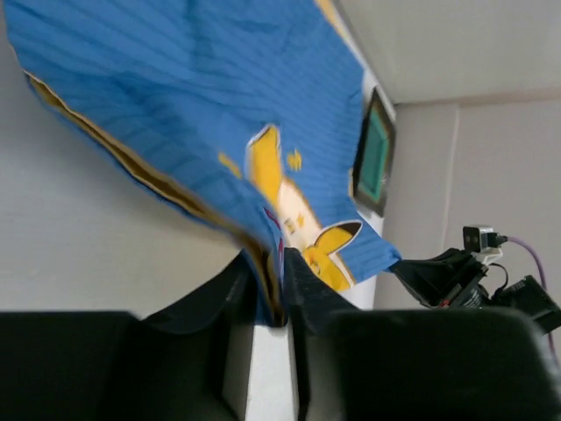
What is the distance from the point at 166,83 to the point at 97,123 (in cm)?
7.1

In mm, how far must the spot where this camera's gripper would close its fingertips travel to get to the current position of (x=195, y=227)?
146

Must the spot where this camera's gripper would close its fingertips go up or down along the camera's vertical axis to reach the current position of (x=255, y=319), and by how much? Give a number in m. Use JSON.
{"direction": "down", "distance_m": 0.022}

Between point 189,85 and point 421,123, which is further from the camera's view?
point 421,123

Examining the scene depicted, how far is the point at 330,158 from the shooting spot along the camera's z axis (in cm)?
49.8

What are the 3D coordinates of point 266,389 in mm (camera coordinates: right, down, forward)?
(-21, 215, 421)

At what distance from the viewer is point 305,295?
90 mm

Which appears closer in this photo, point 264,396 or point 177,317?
point 177,317

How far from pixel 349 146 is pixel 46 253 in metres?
0.459

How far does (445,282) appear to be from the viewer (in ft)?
1.631

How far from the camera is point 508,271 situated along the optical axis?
2.617 feet

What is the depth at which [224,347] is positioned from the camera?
0.213ft

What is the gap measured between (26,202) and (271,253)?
135 mm

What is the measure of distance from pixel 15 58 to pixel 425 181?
0.887 meters

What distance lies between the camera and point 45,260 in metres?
0.181

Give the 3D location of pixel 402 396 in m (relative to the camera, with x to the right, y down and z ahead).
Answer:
(0.010, 0.016, 0.029)

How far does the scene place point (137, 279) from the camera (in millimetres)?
235

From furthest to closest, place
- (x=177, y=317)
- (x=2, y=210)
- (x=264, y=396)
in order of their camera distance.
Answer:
(x=264, y=396) → (x=2, y=210) → (x=177, y=317)

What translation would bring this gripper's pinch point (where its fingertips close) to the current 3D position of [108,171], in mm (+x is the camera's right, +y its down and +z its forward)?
(-100, -43, 58)

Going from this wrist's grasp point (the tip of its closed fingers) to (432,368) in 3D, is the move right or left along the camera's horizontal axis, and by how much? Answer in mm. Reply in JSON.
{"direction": "right", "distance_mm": 19}

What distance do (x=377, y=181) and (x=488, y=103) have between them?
1.249 ft

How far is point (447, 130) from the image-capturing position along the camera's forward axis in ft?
2.876

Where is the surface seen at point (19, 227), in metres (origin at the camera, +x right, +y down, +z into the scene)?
(-0.132, 0.006, 0.170)

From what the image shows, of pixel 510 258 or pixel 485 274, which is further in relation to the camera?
pixel 510 258

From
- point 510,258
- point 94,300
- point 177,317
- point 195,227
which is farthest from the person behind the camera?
point 510,258

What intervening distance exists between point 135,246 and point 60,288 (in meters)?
0.052

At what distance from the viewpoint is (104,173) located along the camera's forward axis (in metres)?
0.206
